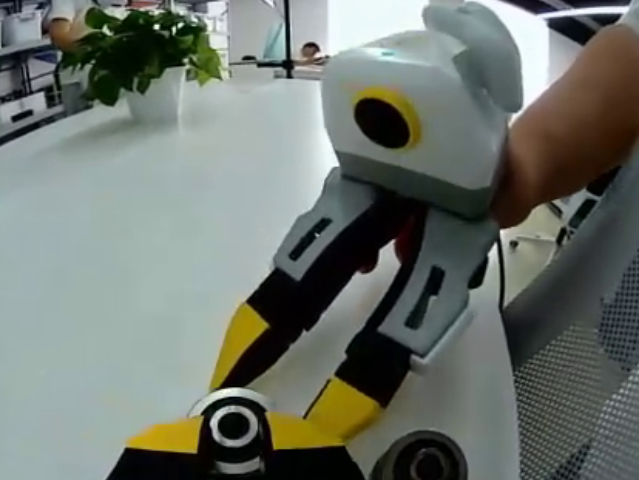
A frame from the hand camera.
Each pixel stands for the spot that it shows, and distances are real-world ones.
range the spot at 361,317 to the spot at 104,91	69.8 cm
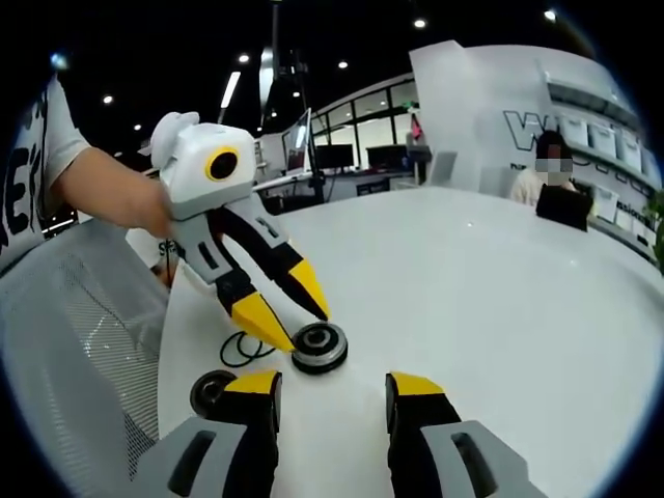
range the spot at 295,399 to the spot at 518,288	27.1 cm
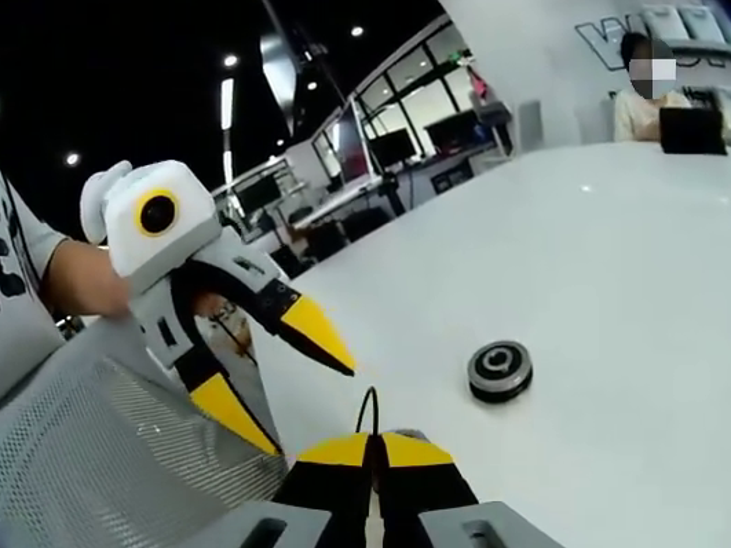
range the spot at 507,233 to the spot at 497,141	210.4 cm
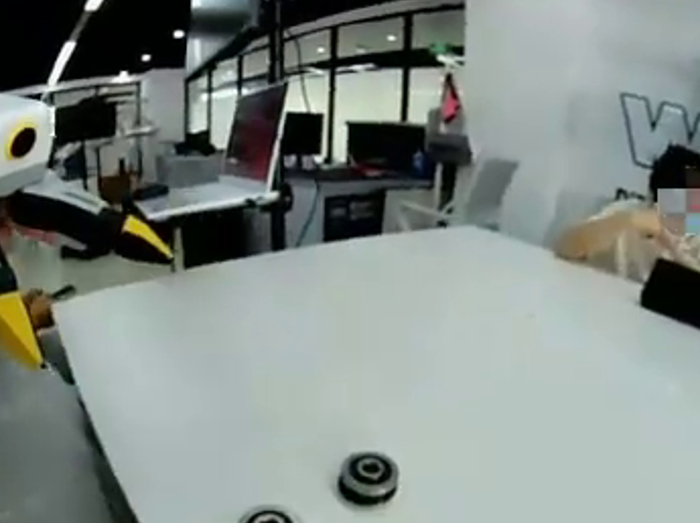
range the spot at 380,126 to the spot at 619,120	171.7 cm
